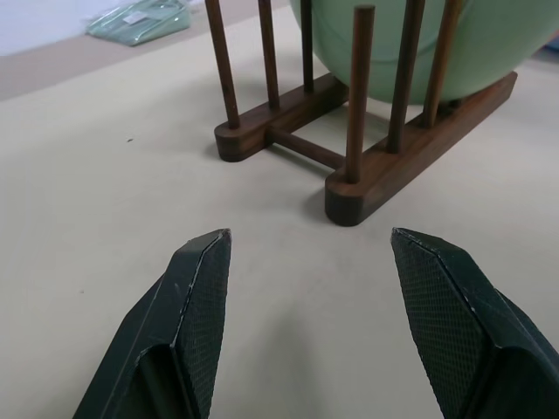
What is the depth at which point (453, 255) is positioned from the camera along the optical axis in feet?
0.251

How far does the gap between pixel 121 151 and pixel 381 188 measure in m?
0.172

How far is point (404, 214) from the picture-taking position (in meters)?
0.170

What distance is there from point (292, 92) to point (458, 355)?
21.5 centimetres

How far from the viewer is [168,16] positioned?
43.8cm

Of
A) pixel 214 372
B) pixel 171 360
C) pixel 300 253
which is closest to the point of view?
pixel 171 360

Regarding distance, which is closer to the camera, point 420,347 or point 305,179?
point 420,347

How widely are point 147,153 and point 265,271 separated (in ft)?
0.430

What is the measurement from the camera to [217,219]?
0.177 meters

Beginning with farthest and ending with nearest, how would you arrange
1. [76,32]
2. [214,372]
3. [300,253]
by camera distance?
[76,32]
[300,253]
[214,372]

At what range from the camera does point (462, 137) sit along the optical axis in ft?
0.707

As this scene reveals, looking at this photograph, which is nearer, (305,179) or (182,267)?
(182,267)

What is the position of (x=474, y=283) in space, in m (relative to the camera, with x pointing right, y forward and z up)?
(0.039, 0.069, -0.015)

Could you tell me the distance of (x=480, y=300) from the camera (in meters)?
0.065

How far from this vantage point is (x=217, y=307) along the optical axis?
0.295 ft

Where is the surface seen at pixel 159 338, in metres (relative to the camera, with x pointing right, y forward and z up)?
(-0.021, 0.059, -0.022)

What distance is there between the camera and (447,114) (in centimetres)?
20.2

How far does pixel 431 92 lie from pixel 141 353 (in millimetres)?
183

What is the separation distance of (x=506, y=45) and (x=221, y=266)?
173mm

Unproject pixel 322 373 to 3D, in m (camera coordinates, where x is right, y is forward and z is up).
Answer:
(0.014, 0.113, -0.054)

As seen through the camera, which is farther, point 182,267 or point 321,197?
point 321,197

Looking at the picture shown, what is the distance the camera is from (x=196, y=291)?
0.071 m

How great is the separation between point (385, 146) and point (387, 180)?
2.5 cm
